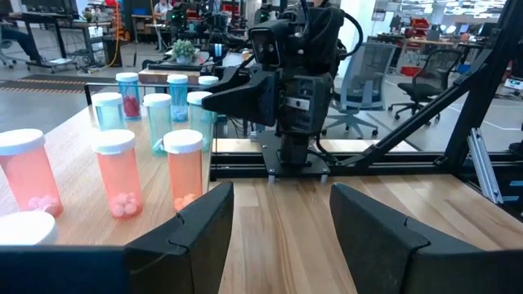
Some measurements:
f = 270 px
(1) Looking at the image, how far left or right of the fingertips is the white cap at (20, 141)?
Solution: Probably 16.1 cm to the left.
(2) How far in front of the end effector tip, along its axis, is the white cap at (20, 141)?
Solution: 5.8 cm or so.
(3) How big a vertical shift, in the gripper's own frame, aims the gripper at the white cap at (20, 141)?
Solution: Move 0.4 cm up.
